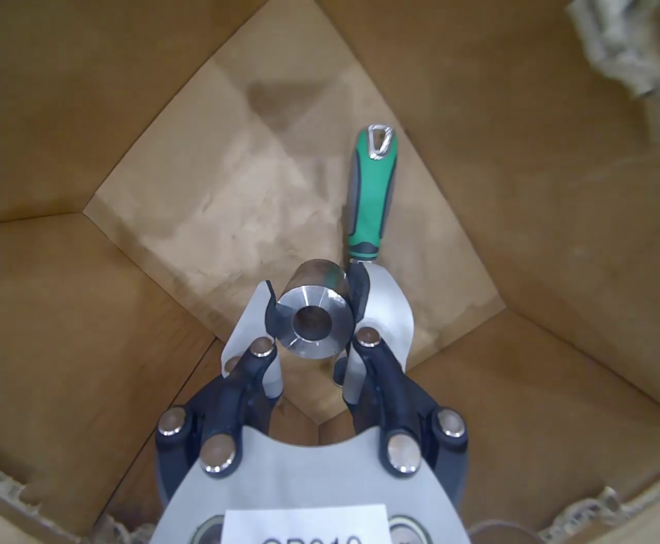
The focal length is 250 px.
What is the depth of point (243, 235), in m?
0.20
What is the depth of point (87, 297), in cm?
15.4
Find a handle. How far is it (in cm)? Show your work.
Pixel: (374, 159)
Opposite edges: (349, 190), (392, 195)
Apparent span = √((392 − 349)² + (195 − 190)²) = 43 px
Physical span ≈ 2.8 cm
Distance = focal length × physical span ÷ apparent span = 250 × 2.8 ÷ 43 = 16.3 cm
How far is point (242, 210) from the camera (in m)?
0.19
